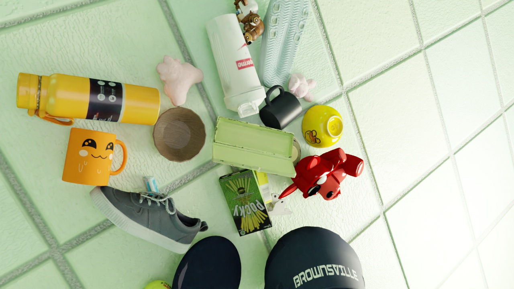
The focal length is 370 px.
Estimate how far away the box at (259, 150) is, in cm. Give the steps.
Edge pixels: (214, 138), (292, 155)
Real size parallel to the image plane ≈ 17.8 cm
Size in the image = √((292 − 214)² + (155 − 138)²) = 80 px
Distance from the camera = focal length × real size / size in the image = 370 × 17.8 / 80 = 82.3 cm
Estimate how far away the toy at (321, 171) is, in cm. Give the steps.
Edge pixels: (279, 196), (361, 173)
Real size parallel to the image plane ≈ 21.3 cm
Size in the image = √((361 − 279)² + (196 − 173)²) = 85 px
Distance from the camera = focal length × real size / size in the image = 370 × 21.3 / 85 = 92.7 cm
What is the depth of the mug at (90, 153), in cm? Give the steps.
Edge pixels: (66, 153), (126, 164)
Real size parallel to the image plane ≈ 11.4 cm
Size in the image = √((126 − 66)² + (164 − 153)²) = 61 px
Distance from the camera = focal length × real size / size in the image = 370 × 11.4 / 61 = 69.1 cm
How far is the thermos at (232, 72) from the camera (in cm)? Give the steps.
Edge pixels: (216, 17), (252, 115)
Real size parallel to the image plane ≈ 23.3 cm
Size in the image = √((252 − 216)² + (115 − 17)²) = 104 px
Distance from the camera = focal length × real size / size in the image = 370 × 23.3 / 104 = 82.9 cm
